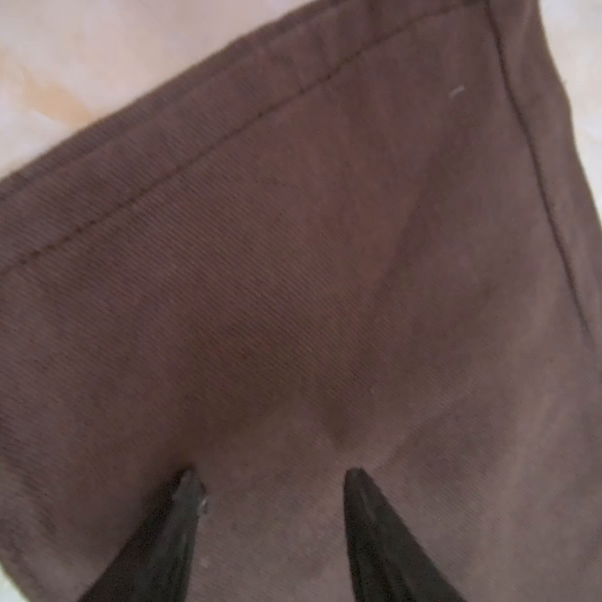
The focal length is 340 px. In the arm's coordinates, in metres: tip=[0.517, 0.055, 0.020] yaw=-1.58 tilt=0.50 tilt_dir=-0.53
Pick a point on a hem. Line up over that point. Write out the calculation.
Hem: pixel (42, 249)
Where the gripper would land: (267, 488)
Gap right in the image ≈ -0.055 m
Gap up in the image ≈ 0.063 m
Image right, in the arm's axes = (cos(yaw), sin(yaw)) = (cos(-1.58), sin(-1.58)) = (-0.009, -1.000)
Image up, in the arm's axes = (-sin(yaw), cos(yaw)) = (1.000, -0.009)
Move = gap right · image right + gap up · image up = -0.055 · (-0.009, -1.000) + 0.063 · (1.000, -0.009) = (0.063, 0.054) m
Target = tip + move = (0.517, 0.055) + (0.063, 0.054) = (0.580, 0.109) m
Distance to move = √(0.063² + 0.054²) = 0.083 m
Lined up already (within 0.02 m)? 0.083 ≥ 0.02, so no
